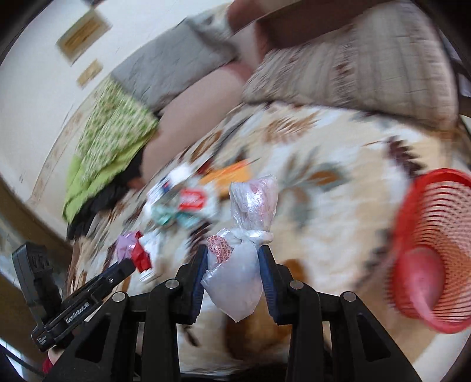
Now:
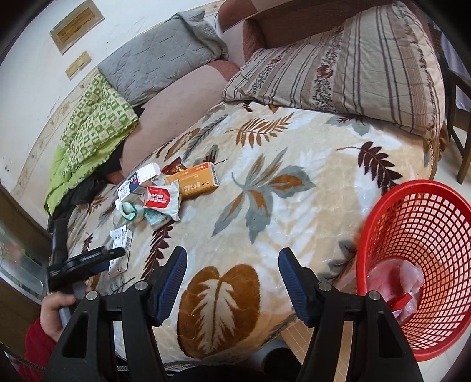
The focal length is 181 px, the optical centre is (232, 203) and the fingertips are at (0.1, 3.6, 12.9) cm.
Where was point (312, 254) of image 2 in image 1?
[357, 244]
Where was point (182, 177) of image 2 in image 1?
[219, 178]
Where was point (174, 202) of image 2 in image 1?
[211, 202]
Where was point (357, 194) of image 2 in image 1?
[392, 185]
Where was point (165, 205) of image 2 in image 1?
[201, 206]
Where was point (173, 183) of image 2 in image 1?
[209, 184]
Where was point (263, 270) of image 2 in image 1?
[311, 263]
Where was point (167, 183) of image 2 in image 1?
[202, 184]
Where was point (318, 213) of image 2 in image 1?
[359, 205]
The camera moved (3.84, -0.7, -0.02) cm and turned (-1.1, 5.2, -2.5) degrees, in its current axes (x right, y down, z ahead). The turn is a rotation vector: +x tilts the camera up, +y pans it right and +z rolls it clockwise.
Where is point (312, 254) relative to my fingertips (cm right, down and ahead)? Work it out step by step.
Same point in image 1: (357, 244)
Lens distortion: too large to triangulate
Depth by eye ≈ 18.4 cm
Right of the camera ≈ 9.0 cm
Down from the camera ≈ 5.8 cm
Offset = (right, down, depth) − fingertips = (9.0, 5.8, 18.4) − (0.1, 3.6, 12.9) = (8.9, 2.2, 5.5) cm
Would closing now pinch that exact spot? no
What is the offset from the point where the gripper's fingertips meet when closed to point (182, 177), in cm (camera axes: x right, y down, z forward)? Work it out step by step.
Same point in image 1: (219, 178)
Lens distortion: too large to triangulate
Depth by eye ≈ 33.2 cm
Right of the camera ≈ -9.4 cm
Down from the camera ≈ -4.8 cm
Offset = (right, down, depth) − fingertips = (-9.4, -4.8, 33.2) − (0.1, 3.6, 12.9) = (-9.5, -8.4, 20.3) cm
Would closing now pinch that exact spot? no
